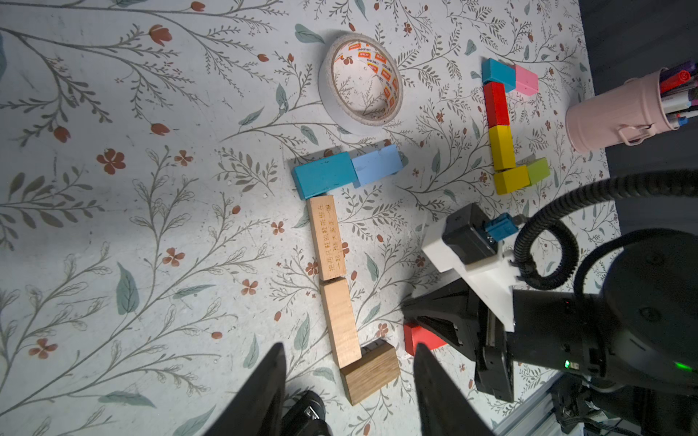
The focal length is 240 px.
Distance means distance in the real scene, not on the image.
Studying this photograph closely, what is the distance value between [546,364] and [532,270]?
0.222 ft

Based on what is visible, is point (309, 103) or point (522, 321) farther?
point (309, 103)

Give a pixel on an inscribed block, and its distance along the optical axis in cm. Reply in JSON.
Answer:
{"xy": [327, 237], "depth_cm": 23.3}

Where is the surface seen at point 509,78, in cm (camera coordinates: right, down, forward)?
(24.7, -20.0, 37.3)

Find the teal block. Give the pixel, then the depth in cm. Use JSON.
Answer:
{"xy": [324, 177], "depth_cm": 23.5}

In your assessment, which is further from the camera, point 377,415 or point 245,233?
point 377,415

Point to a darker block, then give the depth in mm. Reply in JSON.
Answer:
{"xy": [372, 371], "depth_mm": 240}

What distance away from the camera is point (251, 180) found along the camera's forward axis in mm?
219

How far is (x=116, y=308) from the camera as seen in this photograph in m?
0.174

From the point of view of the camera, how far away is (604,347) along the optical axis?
0.154 metres

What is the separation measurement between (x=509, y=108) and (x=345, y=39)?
303 mm

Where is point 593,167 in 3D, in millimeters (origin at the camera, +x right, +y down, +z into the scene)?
(501, -96, 499)

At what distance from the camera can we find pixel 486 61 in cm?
36.1

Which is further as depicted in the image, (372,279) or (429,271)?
(429,271)

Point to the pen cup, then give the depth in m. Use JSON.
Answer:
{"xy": [611, 113], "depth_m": 0.404}

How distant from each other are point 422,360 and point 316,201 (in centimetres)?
16.9

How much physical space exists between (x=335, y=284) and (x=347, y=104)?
165mm

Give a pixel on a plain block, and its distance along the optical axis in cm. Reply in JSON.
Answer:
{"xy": [339, 324], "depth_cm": 23.2}

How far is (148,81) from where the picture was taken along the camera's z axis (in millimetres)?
191

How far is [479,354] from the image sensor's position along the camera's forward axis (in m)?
0.196

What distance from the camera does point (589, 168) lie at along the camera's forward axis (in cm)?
49.1

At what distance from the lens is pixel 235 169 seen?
214 mm
